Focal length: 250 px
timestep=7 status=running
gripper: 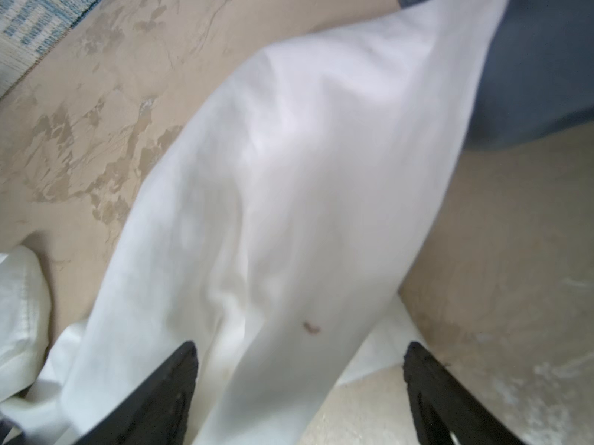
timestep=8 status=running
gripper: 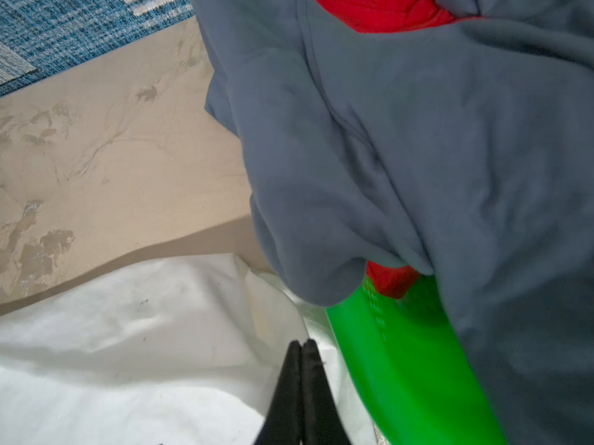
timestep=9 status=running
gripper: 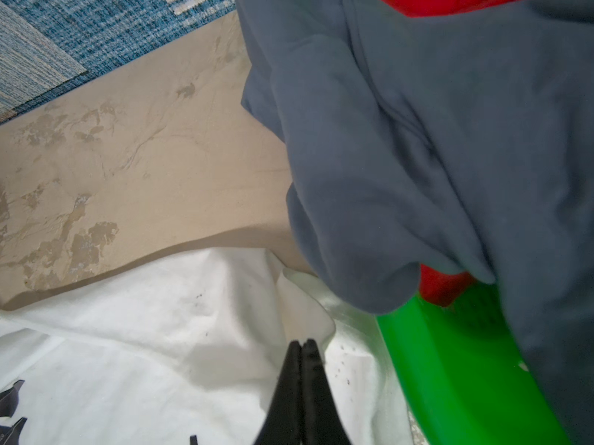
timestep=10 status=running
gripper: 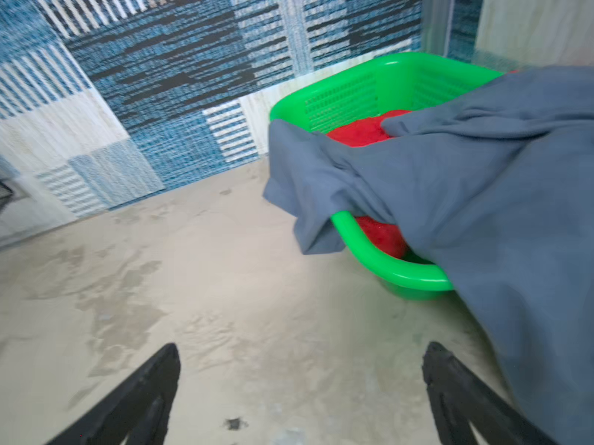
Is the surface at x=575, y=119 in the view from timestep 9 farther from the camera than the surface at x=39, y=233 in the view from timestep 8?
no
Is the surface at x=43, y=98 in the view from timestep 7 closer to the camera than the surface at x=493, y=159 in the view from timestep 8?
no
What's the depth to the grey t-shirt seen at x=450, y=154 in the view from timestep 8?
12.4 cm
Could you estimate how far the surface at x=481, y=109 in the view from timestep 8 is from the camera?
12.6 cm
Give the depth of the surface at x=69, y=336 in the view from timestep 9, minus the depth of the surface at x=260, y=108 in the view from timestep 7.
9.9 cm
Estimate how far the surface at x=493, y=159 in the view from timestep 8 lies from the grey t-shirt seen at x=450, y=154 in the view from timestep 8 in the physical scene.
2.0 cm
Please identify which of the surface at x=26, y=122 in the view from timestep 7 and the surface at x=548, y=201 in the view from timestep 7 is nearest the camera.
the surface at x=548, y=201 in the view from timestep 7
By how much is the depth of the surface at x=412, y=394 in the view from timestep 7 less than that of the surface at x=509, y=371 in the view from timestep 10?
5.9 cm
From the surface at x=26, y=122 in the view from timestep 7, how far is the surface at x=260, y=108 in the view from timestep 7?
35.7 cm
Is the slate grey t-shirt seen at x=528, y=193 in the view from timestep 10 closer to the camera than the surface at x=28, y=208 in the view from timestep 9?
yes
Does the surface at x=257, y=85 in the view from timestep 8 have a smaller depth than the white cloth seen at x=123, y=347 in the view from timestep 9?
yes
